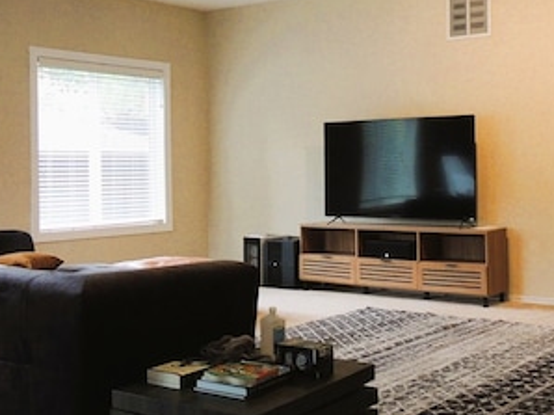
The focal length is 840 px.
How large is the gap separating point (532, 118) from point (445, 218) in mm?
1019

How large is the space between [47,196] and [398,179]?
2898mm

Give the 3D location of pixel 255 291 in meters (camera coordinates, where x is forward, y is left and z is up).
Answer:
(3.51, 0.09, -0.35)

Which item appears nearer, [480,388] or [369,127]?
[480,388]

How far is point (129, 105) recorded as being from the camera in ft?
24.9

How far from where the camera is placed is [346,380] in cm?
281

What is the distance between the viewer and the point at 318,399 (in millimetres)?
2691

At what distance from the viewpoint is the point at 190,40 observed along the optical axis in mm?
8123

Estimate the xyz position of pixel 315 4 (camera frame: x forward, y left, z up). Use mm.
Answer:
(7521, -344, 1837)

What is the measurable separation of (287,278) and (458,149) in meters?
1.86

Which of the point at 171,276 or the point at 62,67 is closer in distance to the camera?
the point at 171,276

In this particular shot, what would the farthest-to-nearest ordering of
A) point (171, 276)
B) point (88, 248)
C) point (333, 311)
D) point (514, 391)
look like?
point (88, 248) → point (333, 311) → point (514, 391) → point (171, 276)

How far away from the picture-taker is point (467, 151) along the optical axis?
21.3 feet

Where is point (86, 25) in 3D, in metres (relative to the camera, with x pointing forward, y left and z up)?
(7.12, 1.64, 1.57)

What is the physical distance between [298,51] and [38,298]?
5177 millimetres

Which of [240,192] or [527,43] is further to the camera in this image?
[240,192]

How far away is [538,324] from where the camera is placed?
546 centimetres

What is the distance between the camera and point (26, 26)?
21.9 ft

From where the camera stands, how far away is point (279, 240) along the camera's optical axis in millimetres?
7364

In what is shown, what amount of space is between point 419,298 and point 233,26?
10.7 ft

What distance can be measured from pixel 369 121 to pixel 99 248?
2.57m

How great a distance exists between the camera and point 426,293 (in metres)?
6.60

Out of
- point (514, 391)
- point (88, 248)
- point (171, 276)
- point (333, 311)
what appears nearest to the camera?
point (171, 276)
